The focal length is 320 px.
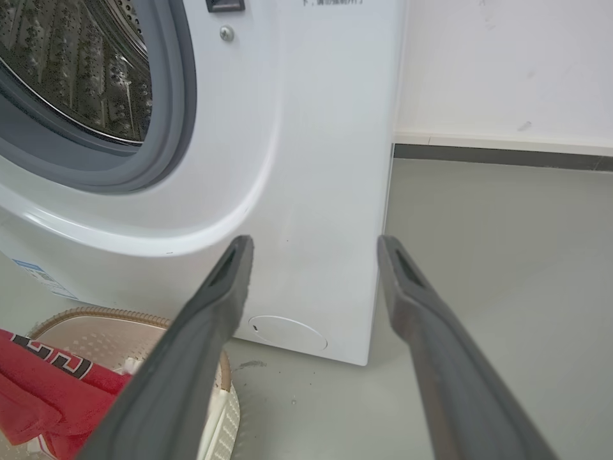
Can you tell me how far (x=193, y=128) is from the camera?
0.25 metres

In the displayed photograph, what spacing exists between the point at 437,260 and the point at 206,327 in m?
0.62

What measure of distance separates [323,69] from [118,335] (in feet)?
1.55

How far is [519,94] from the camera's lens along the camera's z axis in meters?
0.68

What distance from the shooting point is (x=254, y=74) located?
20.1 cm

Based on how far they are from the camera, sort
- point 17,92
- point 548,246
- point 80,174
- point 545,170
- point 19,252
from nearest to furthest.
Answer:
point 80,174 → point 17,92 → point 19,252 → point 548,246 → point 545,170

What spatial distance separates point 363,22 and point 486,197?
70.3cm

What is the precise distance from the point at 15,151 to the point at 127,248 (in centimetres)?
15.6

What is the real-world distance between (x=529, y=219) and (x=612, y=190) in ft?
0.80

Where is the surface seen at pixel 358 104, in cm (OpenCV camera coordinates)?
(3.0, -7.3, 18.0)

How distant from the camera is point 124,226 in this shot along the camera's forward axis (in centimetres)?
38.3

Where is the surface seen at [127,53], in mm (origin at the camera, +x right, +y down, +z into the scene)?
(-361, -354, 618)

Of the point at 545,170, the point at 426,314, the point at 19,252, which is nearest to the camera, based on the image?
the point at 426,314

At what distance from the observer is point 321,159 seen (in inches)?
8.42

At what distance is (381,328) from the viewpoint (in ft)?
1.76

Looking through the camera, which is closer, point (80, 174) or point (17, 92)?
point (80, 174)

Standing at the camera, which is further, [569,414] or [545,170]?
[545,170]

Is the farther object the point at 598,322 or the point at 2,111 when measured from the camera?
the point at 598,322

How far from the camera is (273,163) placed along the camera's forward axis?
0.23 metres

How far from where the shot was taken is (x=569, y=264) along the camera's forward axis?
57.8cm

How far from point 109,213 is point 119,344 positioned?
0.22m

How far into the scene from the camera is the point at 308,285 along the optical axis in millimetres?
338

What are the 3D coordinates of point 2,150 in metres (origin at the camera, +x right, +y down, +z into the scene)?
(-0.336, -0.088, 0.334)
